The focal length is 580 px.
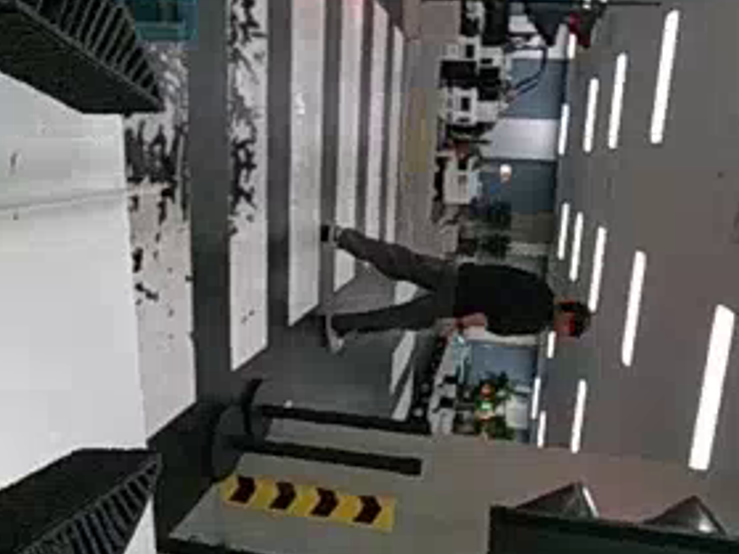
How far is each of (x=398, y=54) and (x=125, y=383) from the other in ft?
18.849

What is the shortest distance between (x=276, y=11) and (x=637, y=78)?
221.83 inches

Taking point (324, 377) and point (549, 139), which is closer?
point (324, 377)

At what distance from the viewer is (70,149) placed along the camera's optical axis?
0.503 meters

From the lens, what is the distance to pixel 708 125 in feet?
14.456

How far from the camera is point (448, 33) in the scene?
6330 millimetres

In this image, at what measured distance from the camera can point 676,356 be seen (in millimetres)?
4628

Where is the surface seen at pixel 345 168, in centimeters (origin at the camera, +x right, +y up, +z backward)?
(-17.3, 79.4, -421.5)

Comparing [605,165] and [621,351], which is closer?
[621,351]

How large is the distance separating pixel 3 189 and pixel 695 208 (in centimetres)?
504.0

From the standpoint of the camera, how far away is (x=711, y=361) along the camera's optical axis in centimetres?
388.7

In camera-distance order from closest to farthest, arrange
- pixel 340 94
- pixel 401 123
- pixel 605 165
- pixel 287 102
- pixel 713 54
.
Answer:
pixel 287 102, pixel 340 94, pixel 713 54, pixel 401 123, pixel 605 165

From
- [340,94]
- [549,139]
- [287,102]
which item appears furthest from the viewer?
[549,139]

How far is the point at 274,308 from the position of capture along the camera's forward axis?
3.066 metres

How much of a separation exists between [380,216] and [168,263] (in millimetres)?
3675

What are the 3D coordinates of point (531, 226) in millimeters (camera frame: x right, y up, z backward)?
(3542, 1102, -12545)

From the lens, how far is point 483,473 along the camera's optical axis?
2756mm

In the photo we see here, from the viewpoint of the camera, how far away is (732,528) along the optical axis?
2343 mm

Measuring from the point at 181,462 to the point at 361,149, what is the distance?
3060mm

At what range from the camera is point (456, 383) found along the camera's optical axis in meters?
10.532

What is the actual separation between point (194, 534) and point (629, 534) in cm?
169.1

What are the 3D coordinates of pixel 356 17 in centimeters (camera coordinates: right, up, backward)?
(-9.4, 187.3, -414.3)

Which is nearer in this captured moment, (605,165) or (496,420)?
(605,165)
